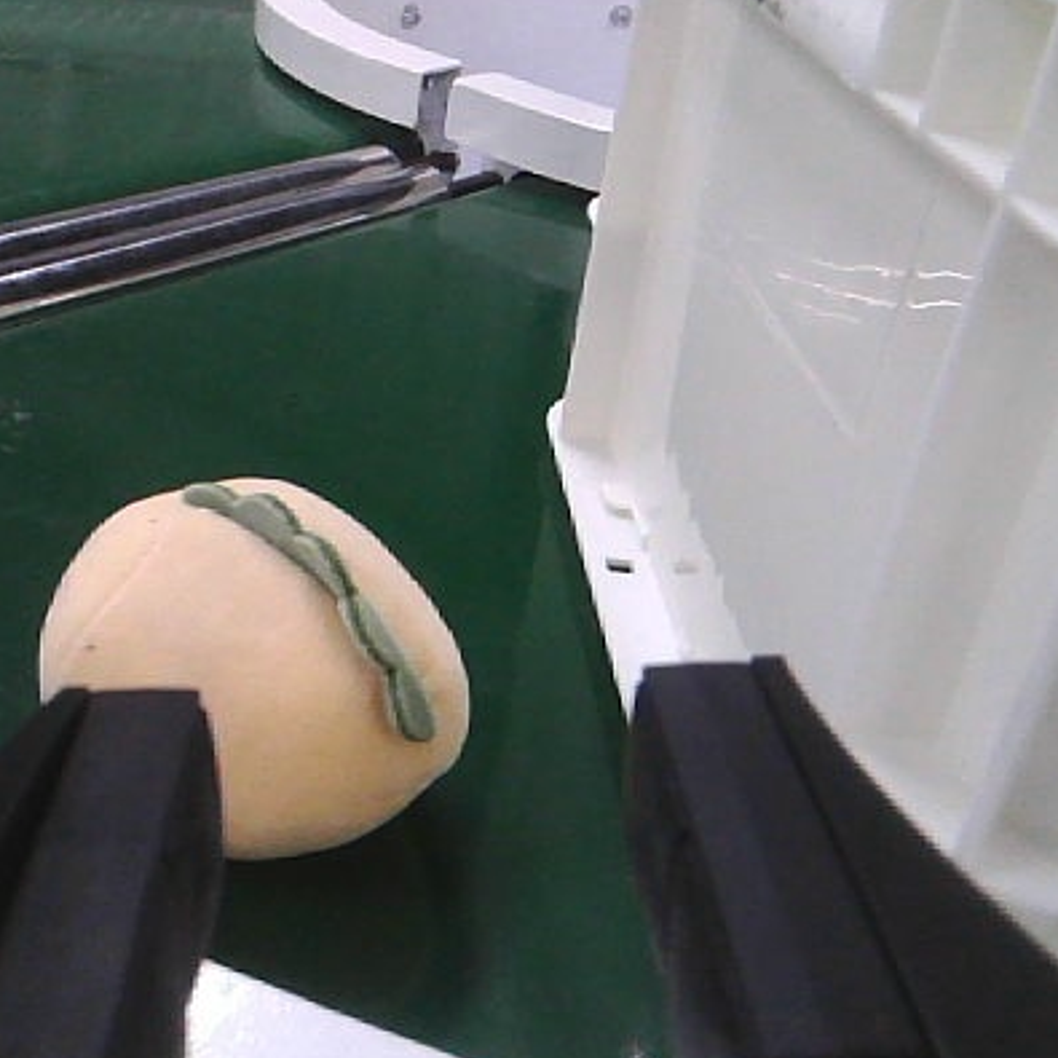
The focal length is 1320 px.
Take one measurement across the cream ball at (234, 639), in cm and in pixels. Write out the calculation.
Real size ~ 9.9 cm
Endpoints: (99, 528), (422, 793)
Size in the image = sqrt((422 - 99)**2 + (793 - 528)**2) = 418 px
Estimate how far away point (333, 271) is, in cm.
57.1
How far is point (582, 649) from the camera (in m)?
0.360
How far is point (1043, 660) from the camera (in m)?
0.190
